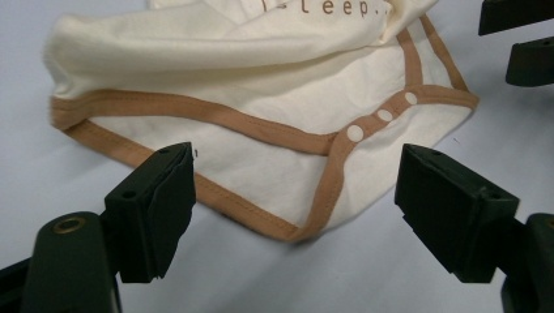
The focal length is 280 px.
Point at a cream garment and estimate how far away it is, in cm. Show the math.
Pixel: (297, 84)
Edges: (52, 120), (461, 120)
Size in the image = 461 - 52 = 409 px
Physical size ≈ 23.1 cm
Distance from the camera = focal length * physical size / size in the image = 280 * 23.1 / 409 = 15.8 cm
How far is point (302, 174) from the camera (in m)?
0.137
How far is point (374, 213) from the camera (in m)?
0.135
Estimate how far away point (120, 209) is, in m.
0.063
